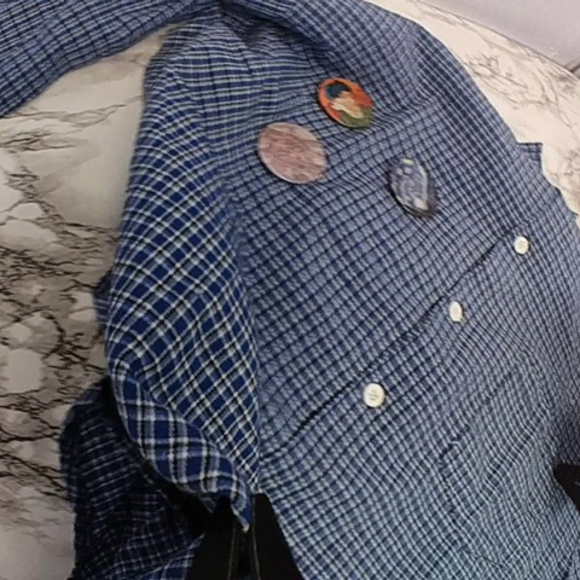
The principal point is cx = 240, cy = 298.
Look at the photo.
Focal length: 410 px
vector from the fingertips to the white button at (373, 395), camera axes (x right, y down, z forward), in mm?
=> (71, 0, 116)
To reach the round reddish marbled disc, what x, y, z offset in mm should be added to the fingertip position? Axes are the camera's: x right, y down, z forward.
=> (28, -141, 137)
